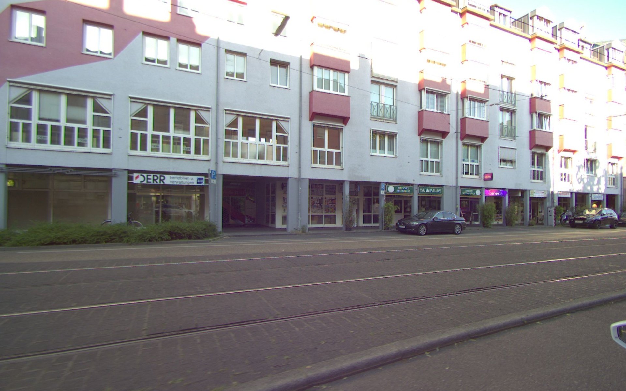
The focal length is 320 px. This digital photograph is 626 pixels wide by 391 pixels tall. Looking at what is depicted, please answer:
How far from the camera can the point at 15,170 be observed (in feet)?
51.2

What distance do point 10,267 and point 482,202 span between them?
87.2 feet

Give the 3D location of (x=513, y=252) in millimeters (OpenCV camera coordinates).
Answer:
(6009, 1576, 9726)

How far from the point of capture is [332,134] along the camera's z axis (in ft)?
75.0

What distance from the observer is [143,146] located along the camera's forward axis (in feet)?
50.5

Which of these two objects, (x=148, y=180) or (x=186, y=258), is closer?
(x=186, y=258)

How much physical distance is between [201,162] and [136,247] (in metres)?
5.33

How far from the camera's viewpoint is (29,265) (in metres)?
7.60

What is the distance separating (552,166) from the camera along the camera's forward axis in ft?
97.3

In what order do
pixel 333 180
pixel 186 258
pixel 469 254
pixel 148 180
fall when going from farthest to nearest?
1. pixel 333 180
2. pixel 148 180
3. pixel 469 254
4. pixel 186 258

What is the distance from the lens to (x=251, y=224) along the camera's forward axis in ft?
84.5

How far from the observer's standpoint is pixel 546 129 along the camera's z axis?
93.8ft

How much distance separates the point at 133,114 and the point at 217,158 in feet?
14.1

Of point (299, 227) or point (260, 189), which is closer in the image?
point (299, 227)

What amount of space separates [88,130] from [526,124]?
1258 inches

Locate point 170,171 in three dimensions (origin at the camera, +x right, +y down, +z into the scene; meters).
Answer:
(-7.16, -1.24, 15.89)

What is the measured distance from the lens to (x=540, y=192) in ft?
94.5

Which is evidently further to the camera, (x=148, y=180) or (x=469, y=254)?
(x=148, y=180)

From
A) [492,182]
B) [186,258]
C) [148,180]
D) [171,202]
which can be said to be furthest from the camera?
[492,182]

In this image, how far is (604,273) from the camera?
6.72m

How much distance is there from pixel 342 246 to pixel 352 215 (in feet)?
26.7

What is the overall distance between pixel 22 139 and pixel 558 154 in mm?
37898

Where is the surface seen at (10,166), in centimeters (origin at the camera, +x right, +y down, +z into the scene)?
(-1278, -126, 1345)
